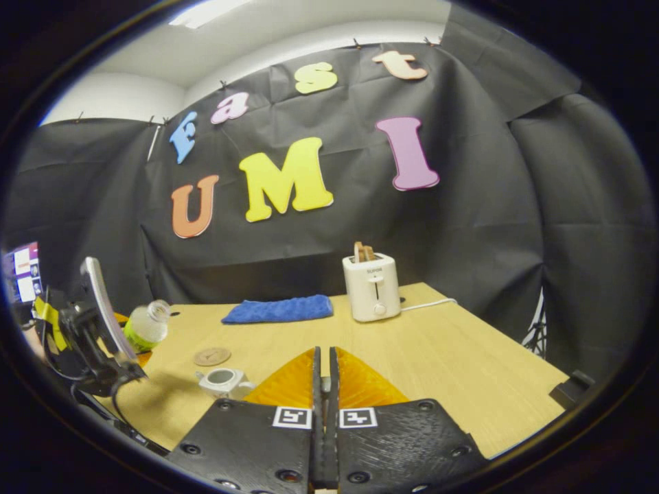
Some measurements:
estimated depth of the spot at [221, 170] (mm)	872
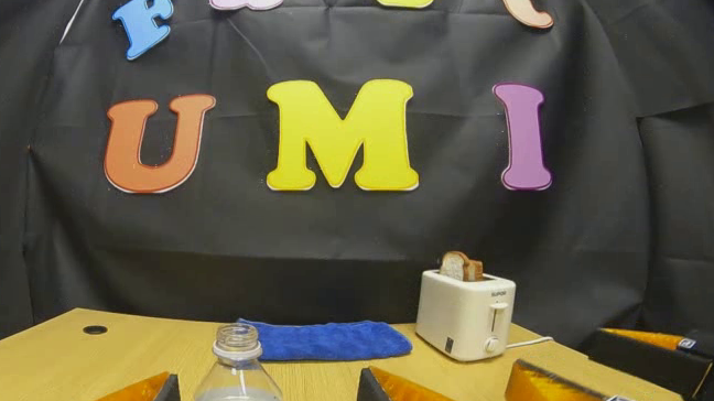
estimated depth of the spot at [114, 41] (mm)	735
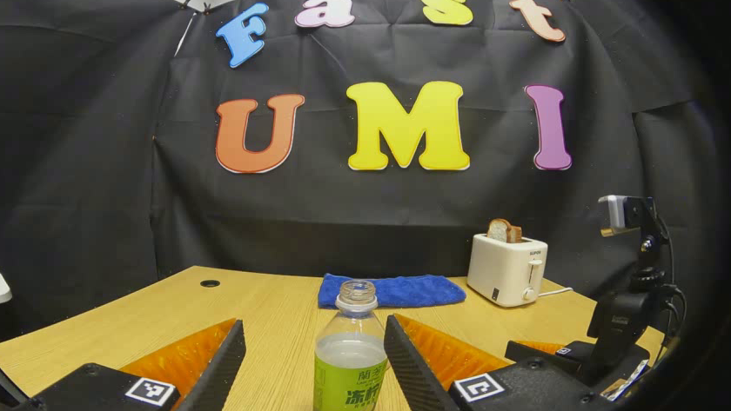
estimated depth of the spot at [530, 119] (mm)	676
